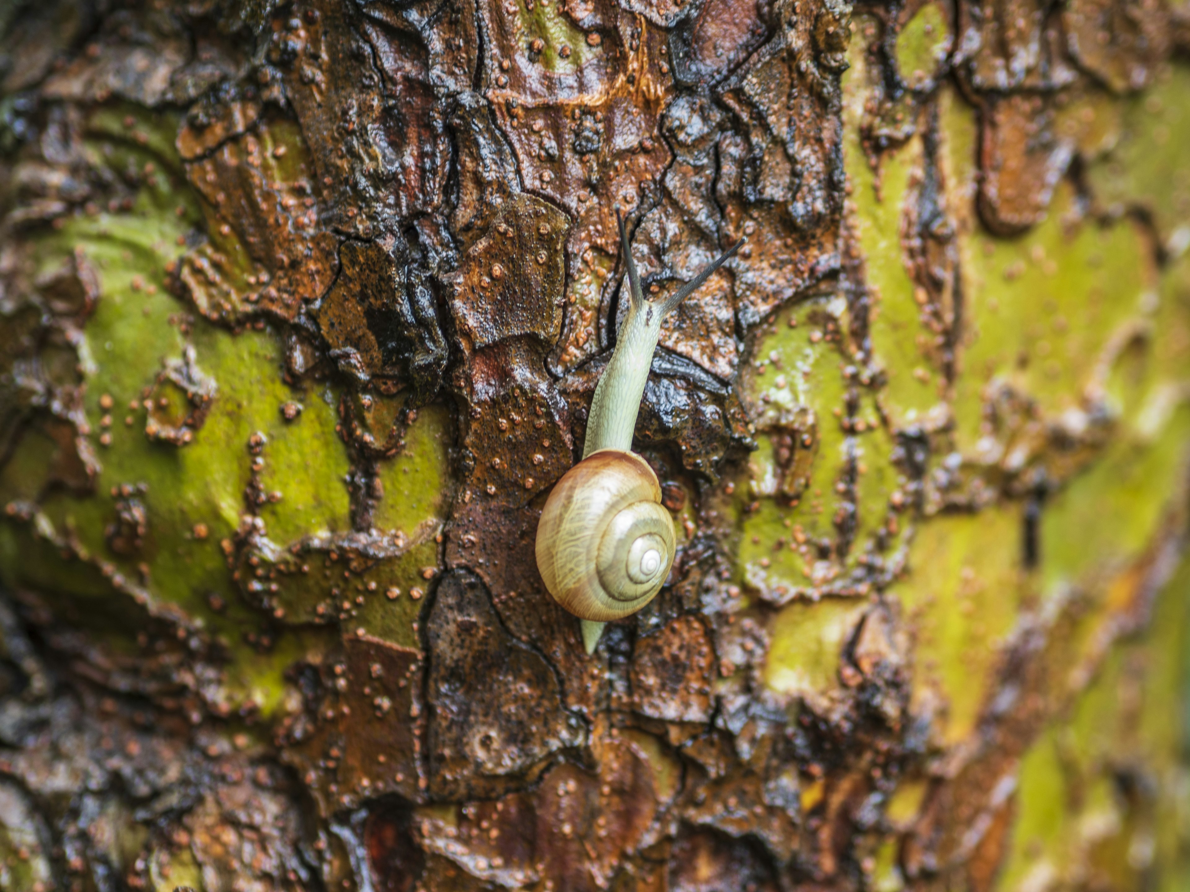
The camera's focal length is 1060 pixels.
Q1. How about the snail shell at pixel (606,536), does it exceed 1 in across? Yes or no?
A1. No.

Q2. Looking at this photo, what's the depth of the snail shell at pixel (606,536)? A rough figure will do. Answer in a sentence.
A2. The snail shell at pixel (606,536) is at a depth of 0.11 m.

